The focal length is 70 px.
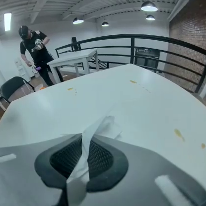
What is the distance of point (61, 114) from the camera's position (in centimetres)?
14.1

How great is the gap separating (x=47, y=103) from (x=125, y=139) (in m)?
0.20

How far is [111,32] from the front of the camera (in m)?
3.88

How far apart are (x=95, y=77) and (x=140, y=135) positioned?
0.22 meters

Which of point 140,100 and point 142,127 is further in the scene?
point 140,100

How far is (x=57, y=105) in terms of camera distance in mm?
160

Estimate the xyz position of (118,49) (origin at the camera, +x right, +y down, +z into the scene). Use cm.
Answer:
(109.3, -316.2, 390.1)

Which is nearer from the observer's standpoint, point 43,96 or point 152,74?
point 43,96

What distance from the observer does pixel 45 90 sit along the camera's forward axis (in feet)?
0.71

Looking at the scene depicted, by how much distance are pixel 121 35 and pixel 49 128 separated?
1617mm

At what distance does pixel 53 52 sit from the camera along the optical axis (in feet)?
9.63

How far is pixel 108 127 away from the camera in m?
0.13

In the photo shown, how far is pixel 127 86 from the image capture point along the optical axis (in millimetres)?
205

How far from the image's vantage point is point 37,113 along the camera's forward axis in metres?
0.14

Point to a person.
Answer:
(34, 47)

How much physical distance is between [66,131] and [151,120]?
14.7cm

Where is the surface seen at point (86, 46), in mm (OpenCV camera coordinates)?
(-924, -3732, 4117)

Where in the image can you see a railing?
(155,47)

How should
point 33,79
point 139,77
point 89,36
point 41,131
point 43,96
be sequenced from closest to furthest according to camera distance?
point 41,131 → point 43,96 → point 139,77 → point 33,79 → point 89,36

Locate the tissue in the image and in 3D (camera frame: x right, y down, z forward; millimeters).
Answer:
(100, 131), at (-2, 46, 121)
